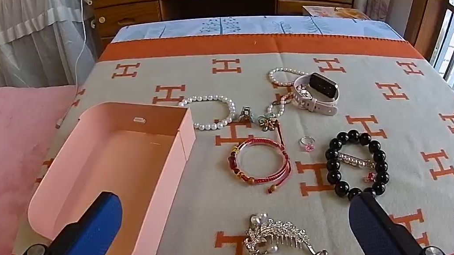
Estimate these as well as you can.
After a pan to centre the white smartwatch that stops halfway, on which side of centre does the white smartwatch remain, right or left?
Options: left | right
right
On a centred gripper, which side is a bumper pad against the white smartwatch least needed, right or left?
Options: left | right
left
